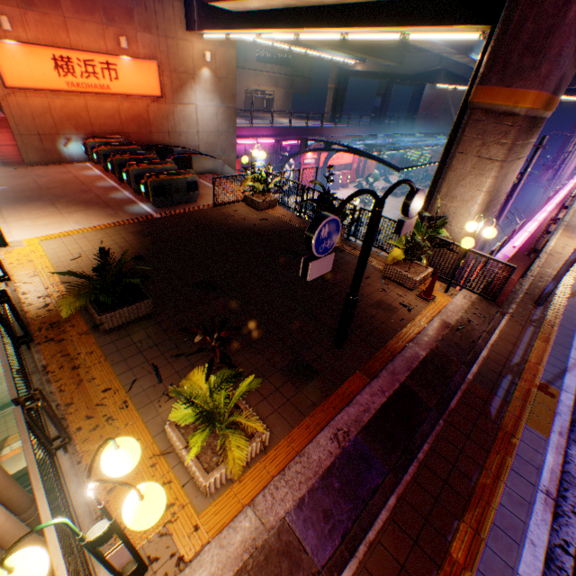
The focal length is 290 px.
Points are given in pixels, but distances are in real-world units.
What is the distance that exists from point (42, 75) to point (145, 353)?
15044 millimetres

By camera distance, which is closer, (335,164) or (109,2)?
(109,2)

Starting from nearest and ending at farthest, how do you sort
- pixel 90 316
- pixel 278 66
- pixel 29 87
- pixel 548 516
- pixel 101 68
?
pixel 548 516 < pixel 90 316 < pixel 29 87 < pixel 101 68 < pixel 278 66

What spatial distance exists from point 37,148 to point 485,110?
60.0 ft

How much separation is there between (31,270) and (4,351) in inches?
175

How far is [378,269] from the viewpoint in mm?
9133

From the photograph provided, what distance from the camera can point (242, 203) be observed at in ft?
41.5

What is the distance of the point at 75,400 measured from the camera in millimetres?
4621

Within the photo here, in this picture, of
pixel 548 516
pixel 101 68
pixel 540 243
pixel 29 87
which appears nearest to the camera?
pixel 548 516

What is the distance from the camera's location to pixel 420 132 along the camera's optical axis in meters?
45.6

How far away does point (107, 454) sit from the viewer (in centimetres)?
224

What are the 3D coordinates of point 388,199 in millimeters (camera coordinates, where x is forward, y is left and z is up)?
(36812, -12827, 11331)

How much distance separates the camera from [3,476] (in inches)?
115

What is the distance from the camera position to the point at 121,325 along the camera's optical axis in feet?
19.8

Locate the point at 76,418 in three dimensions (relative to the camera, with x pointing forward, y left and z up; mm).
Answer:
(4402, 3226, -1988)

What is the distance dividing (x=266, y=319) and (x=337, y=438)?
298cm

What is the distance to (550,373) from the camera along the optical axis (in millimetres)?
6441

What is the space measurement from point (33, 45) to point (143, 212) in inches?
357

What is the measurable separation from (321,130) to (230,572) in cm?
3590

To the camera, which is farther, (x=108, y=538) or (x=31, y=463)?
(x=31, y=463)

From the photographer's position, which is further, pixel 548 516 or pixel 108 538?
pixel 548 516

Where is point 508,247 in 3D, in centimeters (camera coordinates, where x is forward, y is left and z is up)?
(1151, -879, 160)

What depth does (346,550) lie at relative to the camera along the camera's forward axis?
11.8ft
